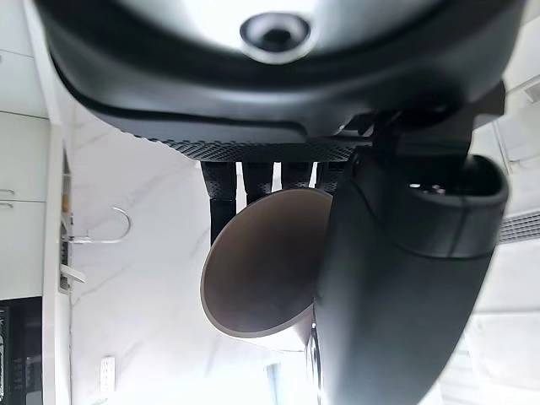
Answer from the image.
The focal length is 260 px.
Query: So how far away from us is point column 417, row 351 in this picture? (Unit: centimetres) No need to be exact.
Result: 6 centimetres
Query: From the camera's viewpoint, is point column 298, row 29 closer in than point column 18, row 238?
Result: Yes
Query: Judging from the image, how far is point column 28, row 212 from point column 298, row 29? (Unit: centimetres) No need to be exact.
Result: 149 centimetres
Query: Between point column 28, row 212 and point column 245, row 39, which is nearer the lens?
Result: Point column 245, row 39
